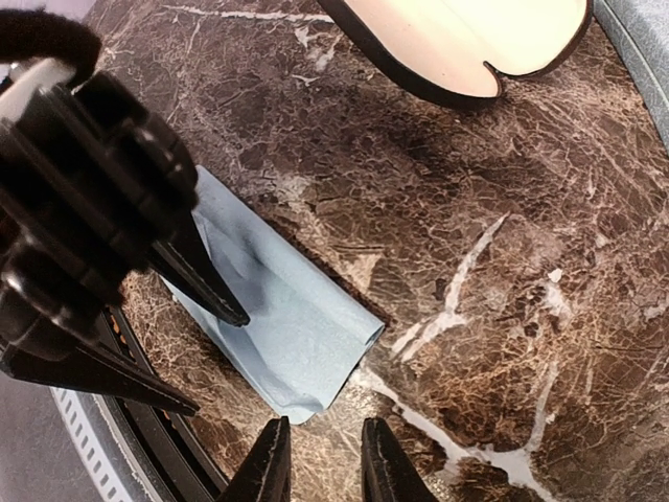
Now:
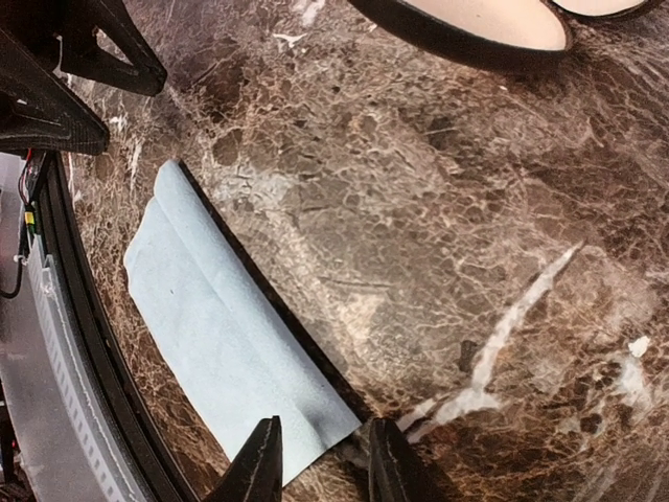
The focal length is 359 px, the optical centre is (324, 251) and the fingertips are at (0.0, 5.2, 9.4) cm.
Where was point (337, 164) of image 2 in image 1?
[344, 169]
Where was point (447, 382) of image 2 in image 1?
[428, 309]
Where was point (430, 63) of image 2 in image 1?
[409, 104]
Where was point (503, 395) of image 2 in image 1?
[467, 314]
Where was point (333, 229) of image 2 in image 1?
[343, 212]
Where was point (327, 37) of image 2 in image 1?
[336, 81]
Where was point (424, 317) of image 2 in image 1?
[409, 266]
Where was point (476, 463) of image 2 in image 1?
[455, 369]
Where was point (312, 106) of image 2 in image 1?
[324, 129]
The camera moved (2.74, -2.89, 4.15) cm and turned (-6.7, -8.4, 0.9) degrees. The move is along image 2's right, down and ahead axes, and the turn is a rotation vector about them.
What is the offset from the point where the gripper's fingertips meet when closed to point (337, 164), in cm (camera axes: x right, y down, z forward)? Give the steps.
Match in image 1: (344, 169)
Lens distortion: small
Without the rotation = (344, 169) rotated by (6.7, 8.4, -0.9) degrees = (398, 120)
Disparity in x = 398 - 337 = 61 px
Pixels from centre = 398 - 324 = 74 px
Depth = (focal length * move right - pixels from centre * move ahead) / disparity = (359 * 2.74 - 74 * 4.15) / 61 = (983.66 - 307.1) / 61 = 676.56 / 61 = 11.1 cm
Right of the camera = (x - centre x) * depth / focal length = (337 - 324) * 11.1 / 359 = 0.4 cm
Down from the camera = (y - centre y) * depth / focal length = (164 - 251) * 11.1 / 359 = -2.7 cm
From the fingertips = (right, down, depth) - fingertips = (0.4, -2.7, 11.1) - (0.0, 5.2, 9.4) = (0.4, -7.9, 1.7) cm
Between the fingers? no
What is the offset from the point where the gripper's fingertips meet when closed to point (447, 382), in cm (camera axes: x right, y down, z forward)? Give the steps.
Match in image 1: (428, 309)
Lens distortion: noticeable, but triangulation still works here
Without the rotation = (428, 309) rotated by (6.7, 8.4, -0.9) degrees = (487, 266)
Disparity in y = 266 - 382 = -116 px
Pixels from centre = 266 - 251 = 15 px
Depth = (focal length * move down - pixels from centre * move ahead) / disparity = (359 * (-2.89) - 15 * 4.15) / (-116) = (-1037.51 - 62.25) / (-116) = -1099.76 / (-116) = 9.5 cm
Right of the camera ≈ 3.6 cm
Down from the camera ≈ 3.8 cm
From the fingertips = (right, down, depth) - fingertips = (3.6, 3.8, 9.5) - (0.0, 5.2, 9.4) = (3.6, -1.4, 0.1) cm
Between the fingers? maybe
